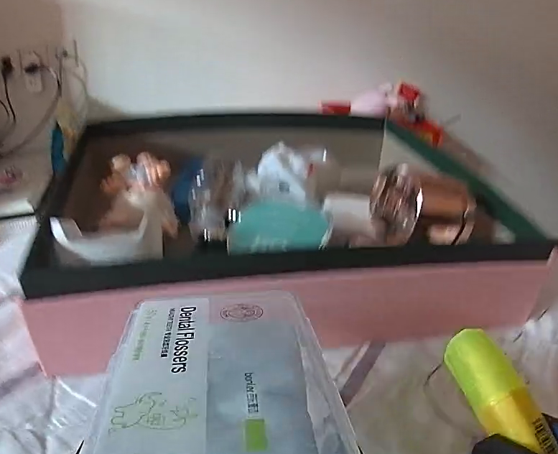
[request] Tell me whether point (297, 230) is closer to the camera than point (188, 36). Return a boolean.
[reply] True
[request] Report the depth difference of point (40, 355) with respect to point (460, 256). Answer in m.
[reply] About -0.034 metres
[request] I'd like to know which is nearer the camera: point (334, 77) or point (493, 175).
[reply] Point (334, 77)
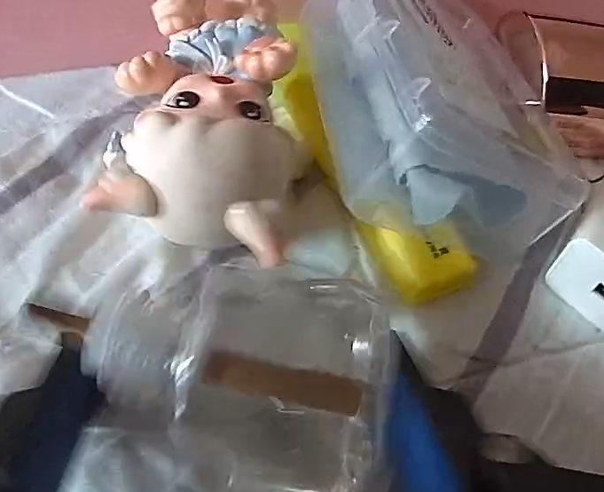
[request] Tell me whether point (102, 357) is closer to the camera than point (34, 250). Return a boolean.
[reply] True
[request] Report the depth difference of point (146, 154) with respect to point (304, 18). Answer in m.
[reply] About -0.037 metres
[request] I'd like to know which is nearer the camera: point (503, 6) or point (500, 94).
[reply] Point (500, 94)
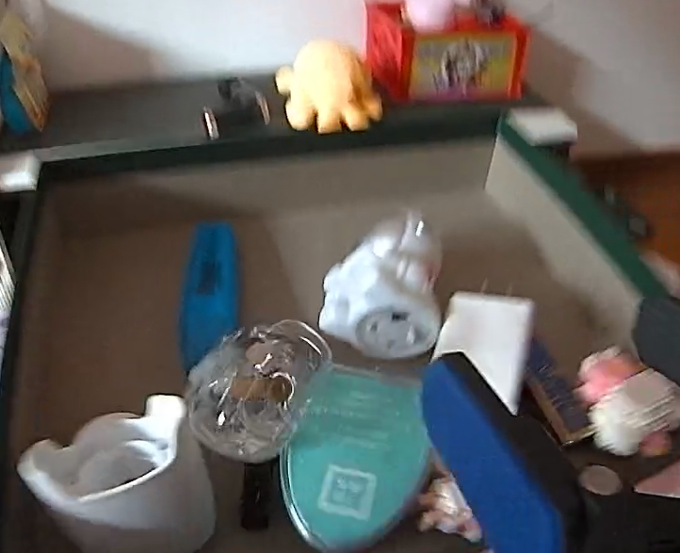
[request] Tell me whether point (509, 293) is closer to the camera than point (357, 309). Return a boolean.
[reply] False
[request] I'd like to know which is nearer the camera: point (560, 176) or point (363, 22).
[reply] Point (560, 176)
